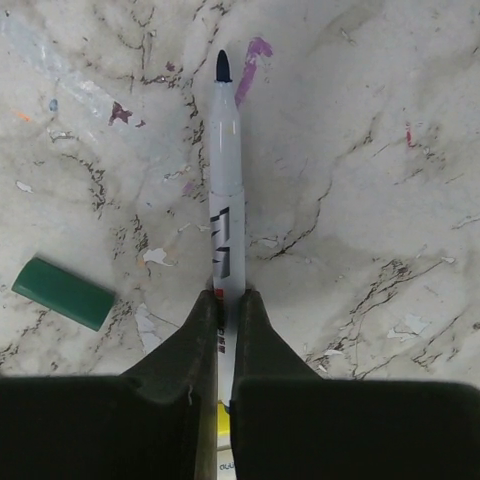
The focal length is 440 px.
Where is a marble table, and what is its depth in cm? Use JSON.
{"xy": [446, 201], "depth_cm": 12.9}
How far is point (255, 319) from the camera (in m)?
0.113
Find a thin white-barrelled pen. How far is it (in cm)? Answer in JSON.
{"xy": [225, 170], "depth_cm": 11.8}
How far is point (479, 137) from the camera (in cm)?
11.8
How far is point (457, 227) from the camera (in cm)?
13.4
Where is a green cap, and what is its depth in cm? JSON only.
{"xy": [62, 292], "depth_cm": 14.1}
